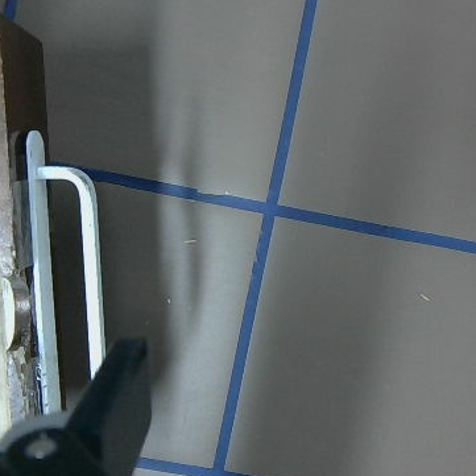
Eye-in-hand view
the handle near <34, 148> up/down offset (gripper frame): up by 0.031 m
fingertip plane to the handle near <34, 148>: 0.199 m
